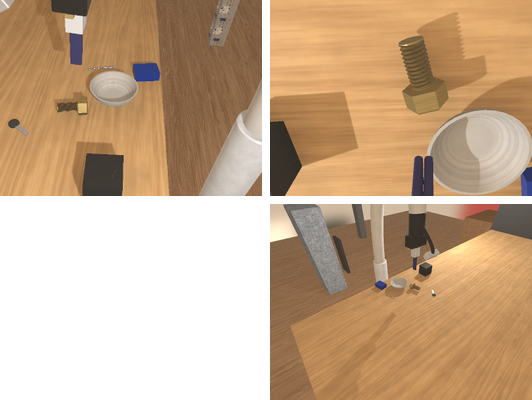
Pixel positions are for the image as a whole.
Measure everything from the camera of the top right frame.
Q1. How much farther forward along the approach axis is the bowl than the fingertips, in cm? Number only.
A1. 11.2

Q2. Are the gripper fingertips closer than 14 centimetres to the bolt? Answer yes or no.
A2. yes

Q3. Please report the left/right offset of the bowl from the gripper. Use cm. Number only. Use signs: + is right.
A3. +5.3

